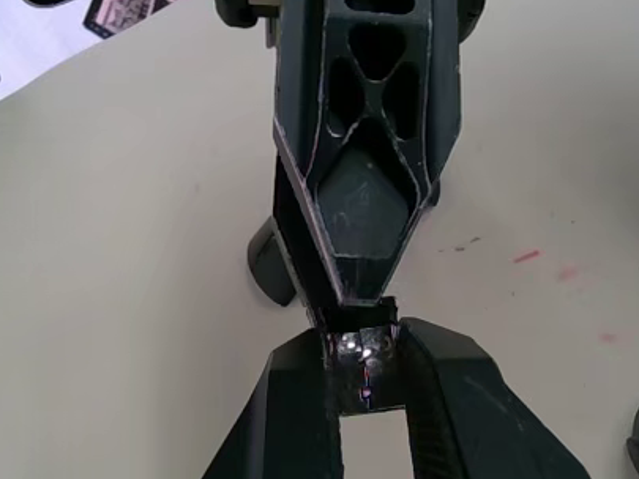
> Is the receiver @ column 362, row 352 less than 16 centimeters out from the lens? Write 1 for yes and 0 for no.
1
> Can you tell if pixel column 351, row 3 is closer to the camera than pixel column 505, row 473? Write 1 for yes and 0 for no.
0
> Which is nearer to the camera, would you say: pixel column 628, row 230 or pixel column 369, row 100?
Closer: pixel column 369, row 100
